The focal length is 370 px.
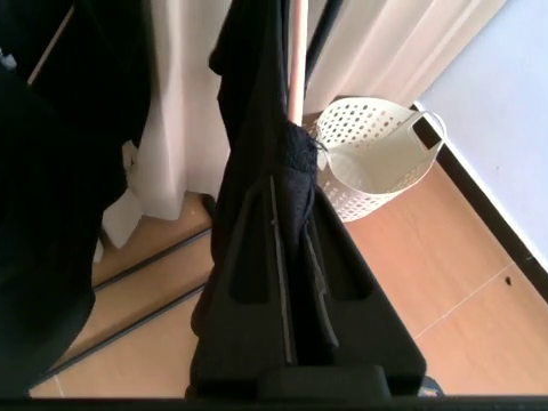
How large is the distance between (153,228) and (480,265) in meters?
1.269

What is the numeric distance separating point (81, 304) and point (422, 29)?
1.062 meters

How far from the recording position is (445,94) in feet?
4.996

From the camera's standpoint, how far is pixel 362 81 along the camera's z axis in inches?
46.60

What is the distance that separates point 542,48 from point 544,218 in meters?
0.593

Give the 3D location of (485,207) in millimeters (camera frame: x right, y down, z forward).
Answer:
(870, 7, 1564)

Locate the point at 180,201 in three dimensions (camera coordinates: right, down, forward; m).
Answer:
(-0.318, -0.014, 1.257)

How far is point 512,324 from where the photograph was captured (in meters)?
1.423

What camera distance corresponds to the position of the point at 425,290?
1415mm

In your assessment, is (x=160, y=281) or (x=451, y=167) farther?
(x=451, y=167)

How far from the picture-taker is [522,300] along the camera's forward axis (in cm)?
147.6

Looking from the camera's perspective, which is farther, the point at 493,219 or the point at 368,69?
the point at 493,219

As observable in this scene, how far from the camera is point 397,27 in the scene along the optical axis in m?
0.938

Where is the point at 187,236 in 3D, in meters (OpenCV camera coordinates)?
(-0.300, 0.109, 1.279)

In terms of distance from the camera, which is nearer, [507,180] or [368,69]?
[368,69]

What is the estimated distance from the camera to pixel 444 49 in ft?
4.113

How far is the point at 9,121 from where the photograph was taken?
0.773ft

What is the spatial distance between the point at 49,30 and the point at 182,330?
98.5 cm

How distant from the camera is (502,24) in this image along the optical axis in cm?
123.9

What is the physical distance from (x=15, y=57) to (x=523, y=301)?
1.739 m

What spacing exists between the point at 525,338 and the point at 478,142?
75.8 centimetres
